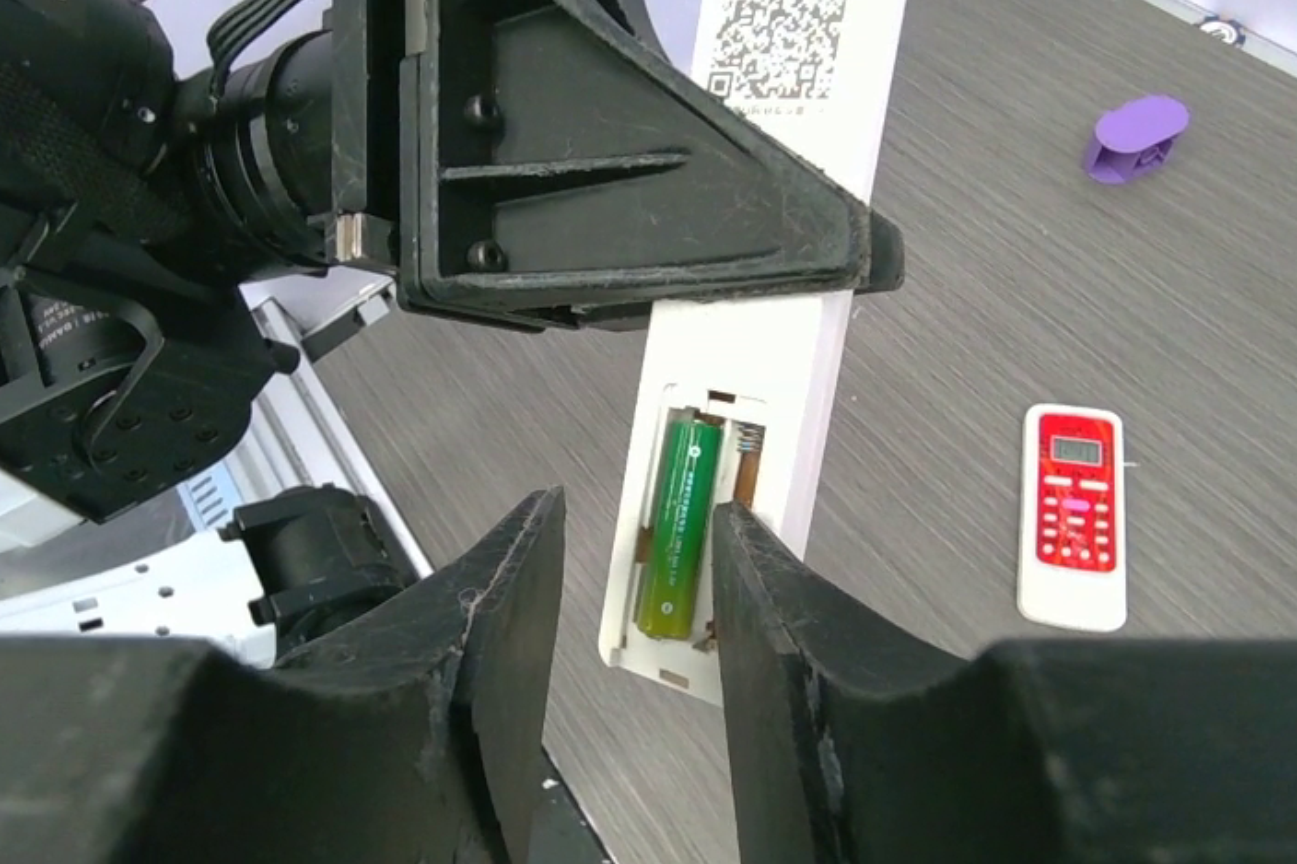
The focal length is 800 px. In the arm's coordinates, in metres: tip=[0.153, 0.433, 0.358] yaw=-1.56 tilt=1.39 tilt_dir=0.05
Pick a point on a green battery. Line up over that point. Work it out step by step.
Green battery: pixel (693, 441)
Going straight down, the gripper lands at: (646, 538)
Error right in the picture ≈ 0.011 m
Error up in the picture ≈ 0.016 m
Picture right, in the arm's axes = (cos(yaw), sin(yaw)) = (cos(-1.56), sin(-1.56)) = (0.011, -1.000)
Picture up, in the arm's axes = (-sin(yaw), cos(yaw)) = (1.000, 0.011)
Move = error right × picture right + error up × picture up = 0.011 × (0.011, -1.000) + 0.016 × (1.000, 0.011) = (0.016, -0.011) m
Goal = tip + move = (0.153, 0.433) + (0.016, -0.011) = (0.169, 0.422) m
Distance to move = √(0.016² + (-0.011)²) = 0.019 m
Lined up already (within 0.02 m)? 0.019 < 0.02, so yes
